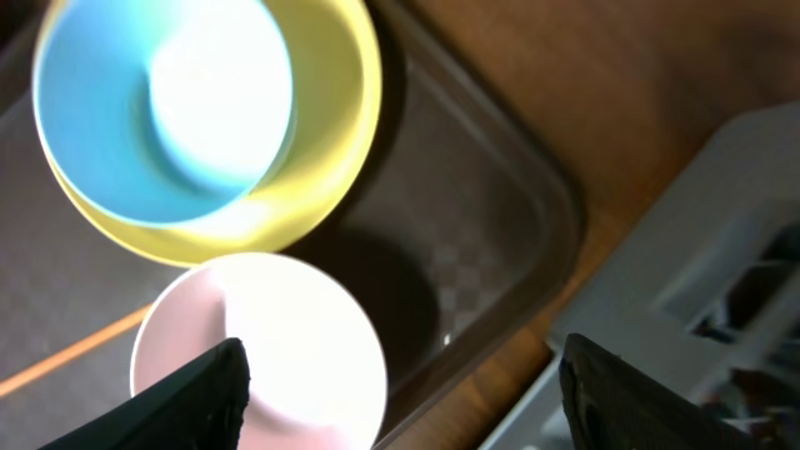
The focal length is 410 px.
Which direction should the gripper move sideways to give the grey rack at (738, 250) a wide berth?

Left.

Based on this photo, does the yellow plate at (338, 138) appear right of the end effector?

No.

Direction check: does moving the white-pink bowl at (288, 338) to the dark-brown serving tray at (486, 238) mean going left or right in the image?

Right.

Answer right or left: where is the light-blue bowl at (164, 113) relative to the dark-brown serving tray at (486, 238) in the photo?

Left.

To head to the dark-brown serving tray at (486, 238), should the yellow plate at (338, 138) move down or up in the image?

Down.

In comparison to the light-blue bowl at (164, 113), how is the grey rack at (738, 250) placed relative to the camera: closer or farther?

Closer.

